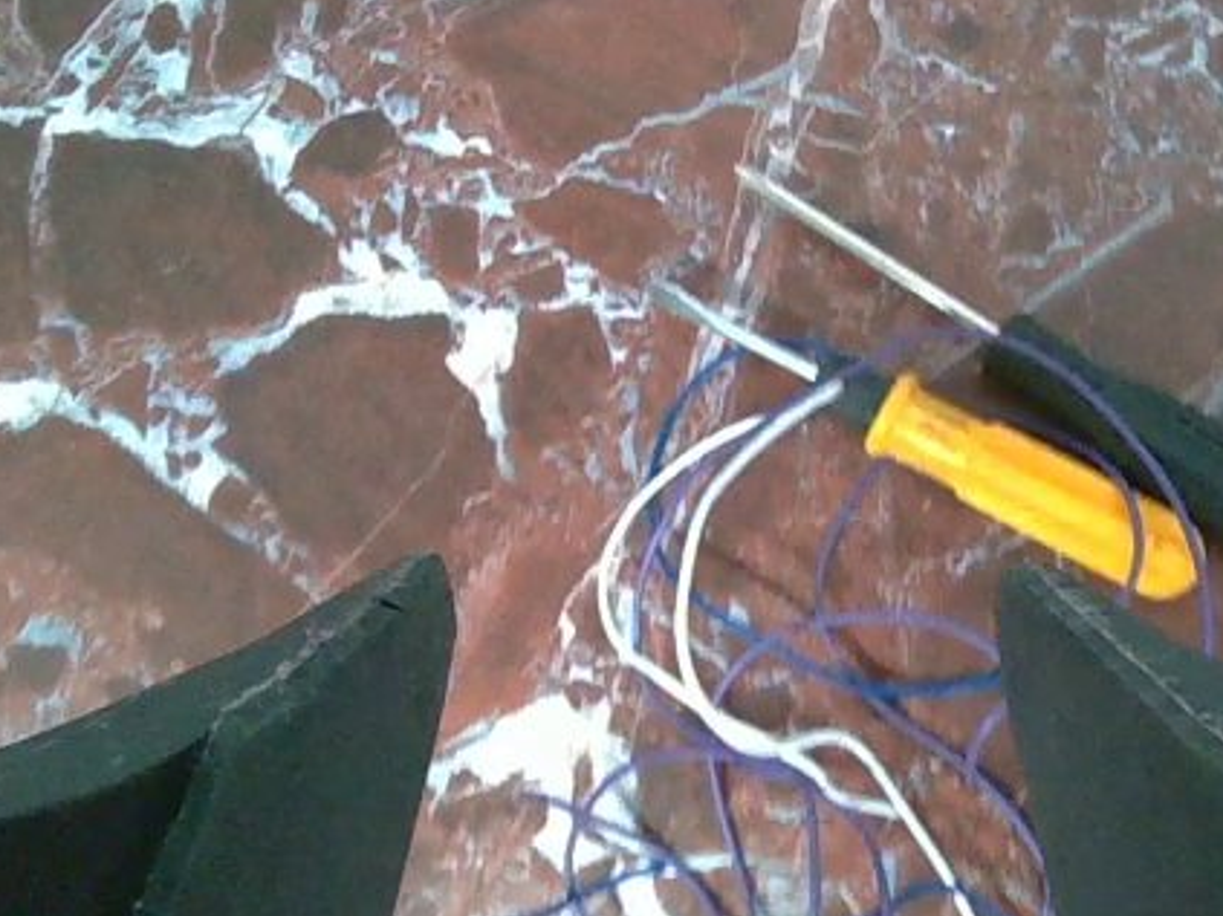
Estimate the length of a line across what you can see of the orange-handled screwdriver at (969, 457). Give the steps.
True span ≈ 13.0 cm
Endpoints: (666, 303), (1194, 571)
Apparent span = √((1194 - 666)² + (571 - 303)²) = 592 px
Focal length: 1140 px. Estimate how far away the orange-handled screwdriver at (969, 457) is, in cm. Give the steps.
Depth = focal length · true span / apparent span = 1140 · 13.0 / 592 = 25.0 cm
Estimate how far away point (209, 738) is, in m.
0.08
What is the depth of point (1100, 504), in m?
0.23
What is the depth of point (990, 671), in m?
0.24
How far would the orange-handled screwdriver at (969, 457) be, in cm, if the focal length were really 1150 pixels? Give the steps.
Depth = focal length · true span / apparent span = 1150 · 13.0 / 592 = 25.3 cm
